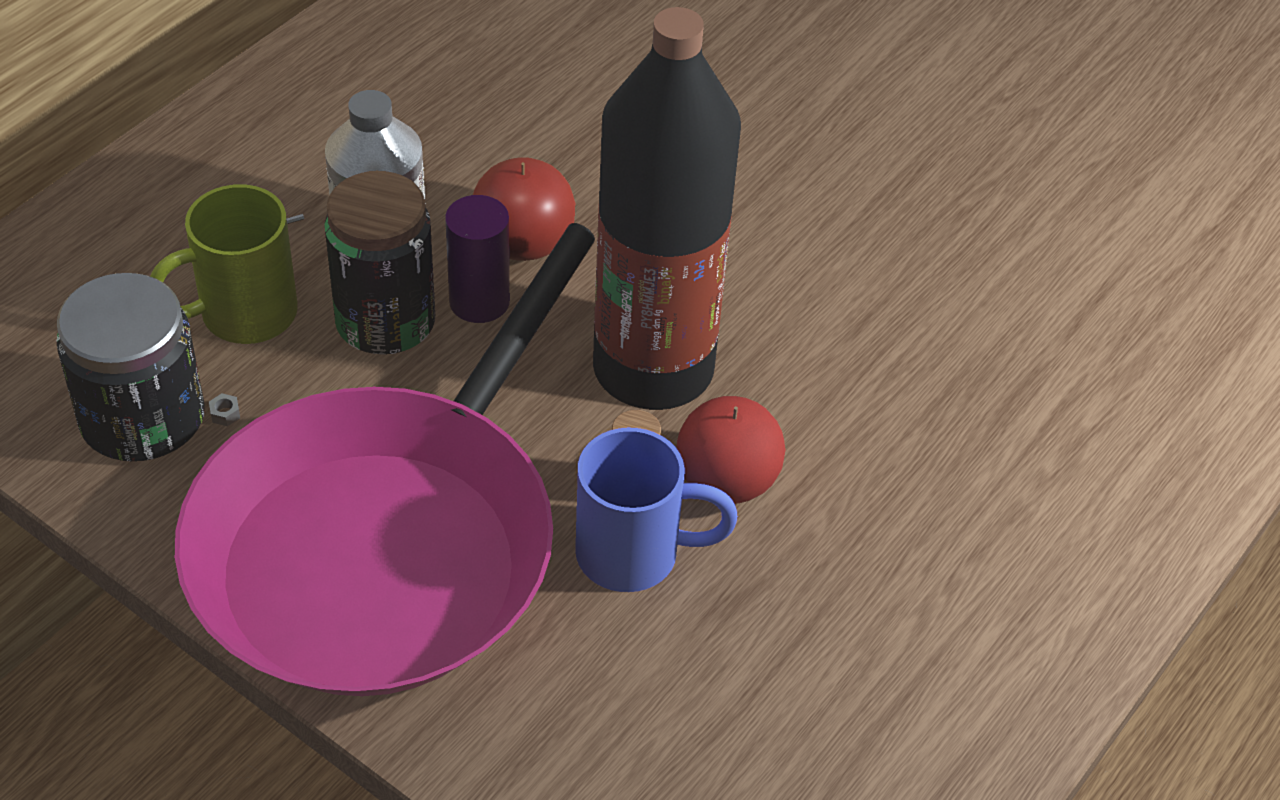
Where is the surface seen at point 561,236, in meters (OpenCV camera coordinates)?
(-0.056, -0.116, 1.419)

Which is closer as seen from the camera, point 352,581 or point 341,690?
point 341,690

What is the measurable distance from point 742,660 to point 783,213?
1.345 feet

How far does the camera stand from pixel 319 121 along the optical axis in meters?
1.58

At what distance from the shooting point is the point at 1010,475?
138.4 cm

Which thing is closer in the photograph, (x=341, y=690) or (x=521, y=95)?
(x=341, y=690)

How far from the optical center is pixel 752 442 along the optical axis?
1.31 m

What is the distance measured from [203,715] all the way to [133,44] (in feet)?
2.31

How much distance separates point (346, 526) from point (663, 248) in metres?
0.28

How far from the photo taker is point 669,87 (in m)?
1.21

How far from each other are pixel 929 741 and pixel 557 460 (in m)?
0.32

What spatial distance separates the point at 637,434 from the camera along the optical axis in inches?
50.53

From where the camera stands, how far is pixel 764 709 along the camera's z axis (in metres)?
1.25

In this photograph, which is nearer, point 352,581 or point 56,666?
point 352,581

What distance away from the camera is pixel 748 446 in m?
1.31

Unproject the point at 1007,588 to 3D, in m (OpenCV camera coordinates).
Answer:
(0.244, 0.125, 1.322)

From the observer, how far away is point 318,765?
6.588ft
